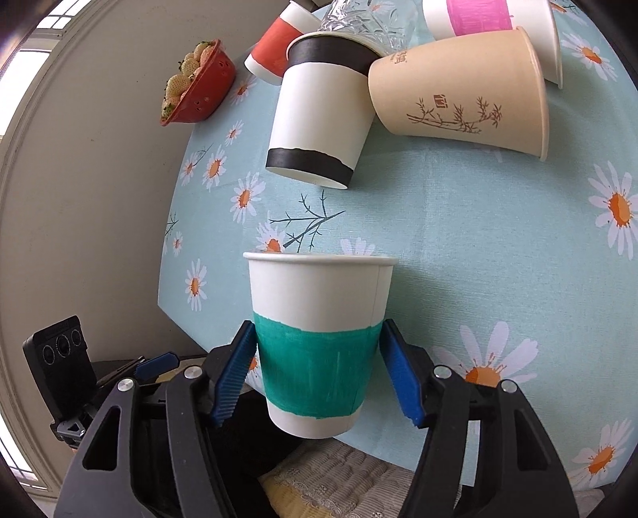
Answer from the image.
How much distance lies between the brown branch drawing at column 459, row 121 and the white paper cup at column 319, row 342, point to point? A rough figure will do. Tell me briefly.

Roughly 114 millimeters.

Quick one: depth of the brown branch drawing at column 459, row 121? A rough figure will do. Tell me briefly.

It's roughly 82 millimeters from the lens.

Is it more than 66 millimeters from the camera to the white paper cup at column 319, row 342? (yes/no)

yes

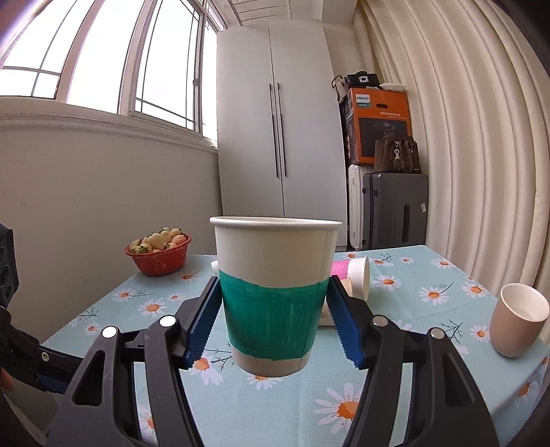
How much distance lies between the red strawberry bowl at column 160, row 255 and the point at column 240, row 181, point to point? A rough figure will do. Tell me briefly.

Roughly 1312 millimeters.

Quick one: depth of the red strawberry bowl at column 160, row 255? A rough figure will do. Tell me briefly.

It's roughly 430 millimeters from the lens.

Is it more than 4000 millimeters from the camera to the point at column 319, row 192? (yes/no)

no

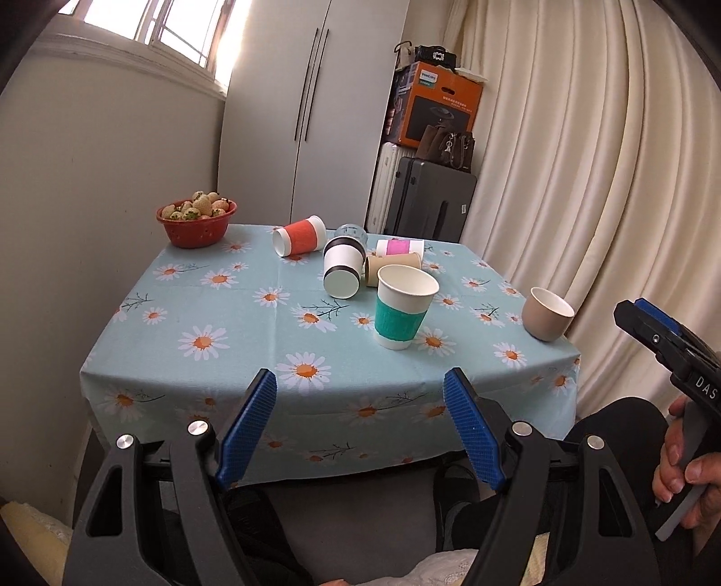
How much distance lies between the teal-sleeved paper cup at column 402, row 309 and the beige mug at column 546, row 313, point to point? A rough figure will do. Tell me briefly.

Roughly 282 millimeters.

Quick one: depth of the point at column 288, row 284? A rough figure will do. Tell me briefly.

It's roughly 448 millimeters from the lens.

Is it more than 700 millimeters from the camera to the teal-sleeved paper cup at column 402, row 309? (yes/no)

no

